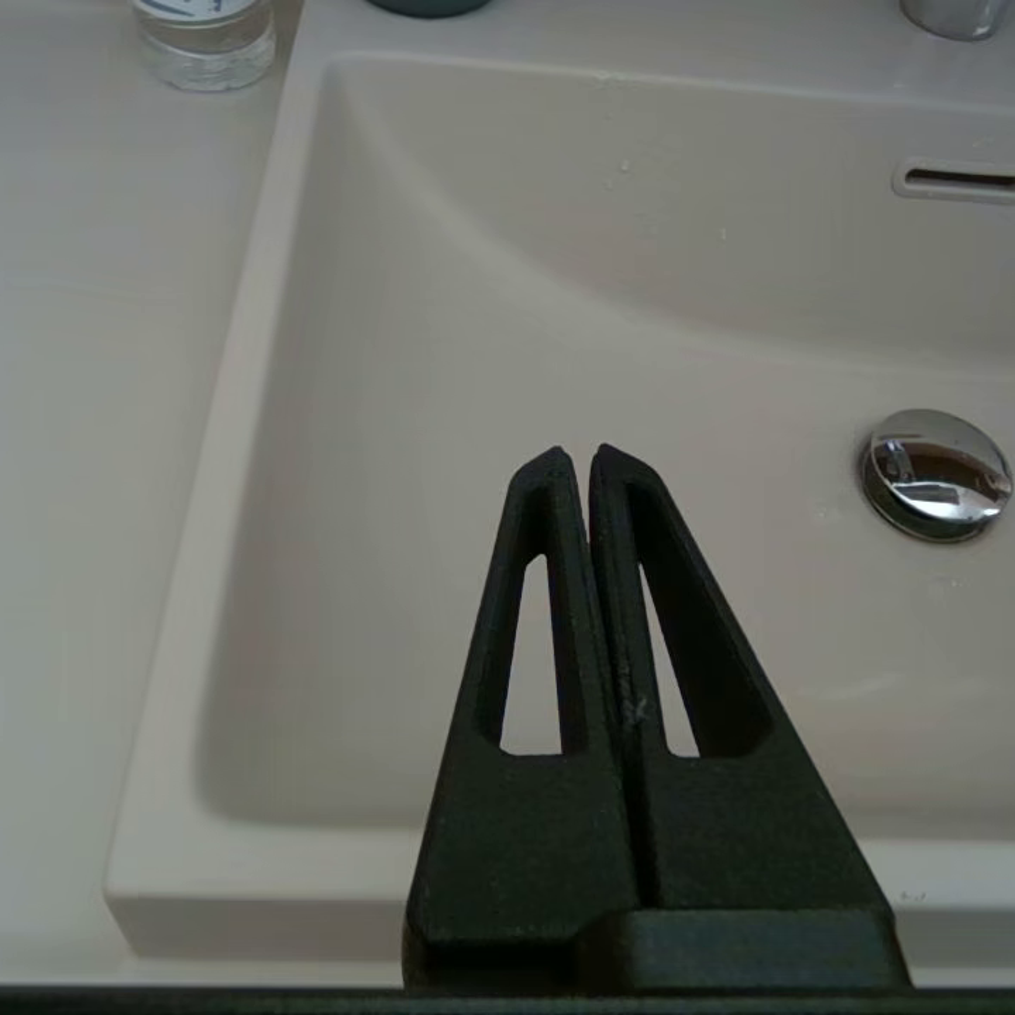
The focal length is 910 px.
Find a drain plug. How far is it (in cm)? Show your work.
Position in the image: (933, 471)
Edges: (867, 438), (999, 514)
Apparent size = √((999 - 867)² + (514 - 438)²) = 152 px
Real size ≈ 6.9 cm
Depth = focal length · real size / apparent size = 910 · 6.9 / 152 = 41.3 cm
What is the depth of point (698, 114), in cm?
41.0
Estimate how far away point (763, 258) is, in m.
0.455
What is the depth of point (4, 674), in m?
0.286
